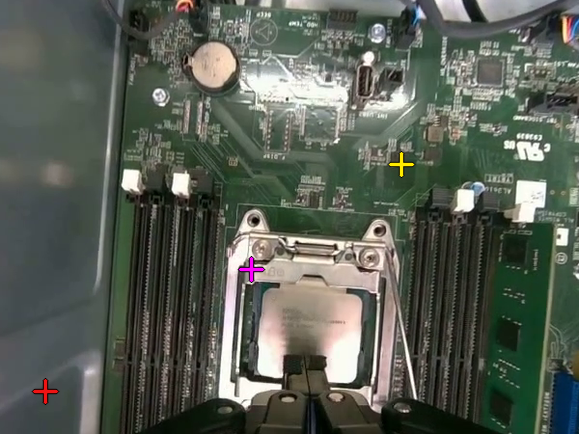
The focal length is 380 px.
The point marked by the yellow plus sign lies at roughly one hundred seventy-two millimetres from the camera.
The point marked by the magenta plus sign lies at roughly one hundred sixty-four millimetres from the camera.
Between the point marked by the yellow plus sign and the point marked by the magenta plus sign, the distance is eighty-one millimetres.
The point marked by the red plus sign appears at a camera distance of one hundred thirty-three millimetres.
